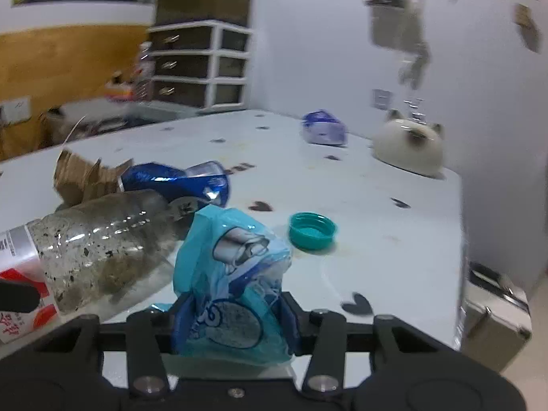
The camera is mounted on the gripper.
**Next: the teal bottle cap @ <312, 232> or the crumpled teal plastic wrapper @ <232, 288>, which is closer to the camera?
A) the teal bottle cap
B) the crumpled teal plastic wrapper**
B

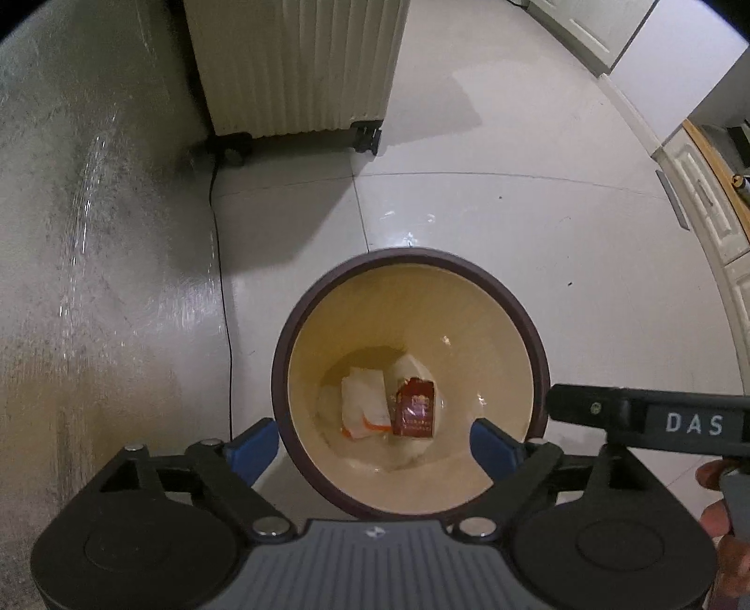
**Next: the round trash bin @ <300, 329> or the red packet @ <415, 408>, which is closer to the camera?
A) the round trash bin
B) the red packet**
A

